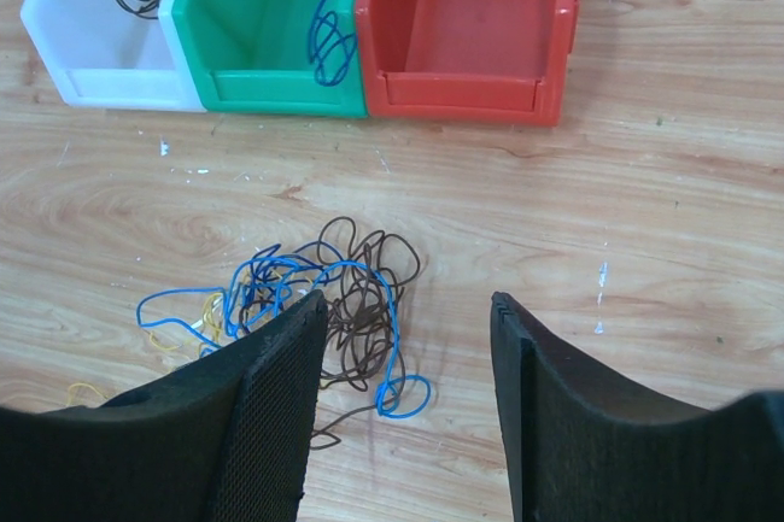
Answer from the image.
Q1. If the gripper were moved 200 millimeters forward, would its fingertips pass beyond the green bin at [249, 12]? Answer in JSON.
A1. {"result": false}

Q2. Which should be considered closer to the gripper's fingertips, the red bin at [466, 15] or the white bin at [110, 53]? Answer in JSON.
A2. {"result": "red bin"}

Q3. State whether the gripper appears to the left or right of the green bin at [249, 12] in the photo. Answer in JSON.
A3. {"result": "right"}

